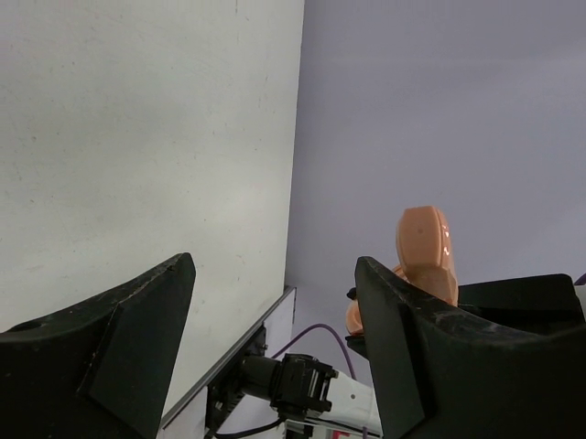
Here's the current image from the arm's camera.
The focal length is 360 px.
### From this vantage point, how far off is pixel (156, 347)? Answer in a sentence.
I'd estimate 110 millimetres.

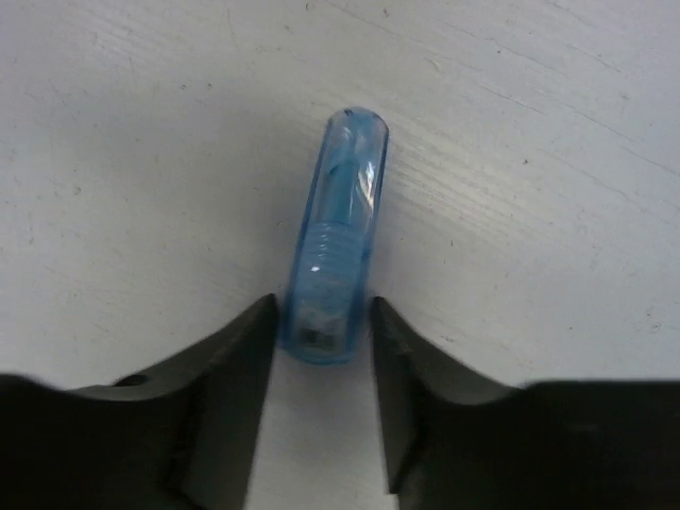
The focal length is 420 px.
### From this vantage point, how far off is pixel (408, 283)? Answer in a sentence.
I'd estimate 149 millimetres.

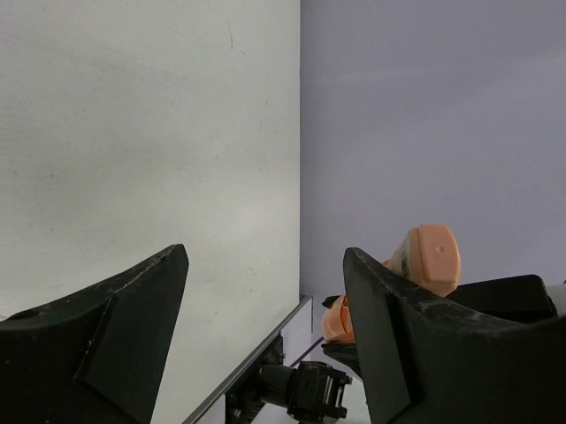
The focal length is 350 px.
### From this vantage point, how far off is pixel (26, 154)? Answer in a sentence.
I'd estimate 233 millimetres.

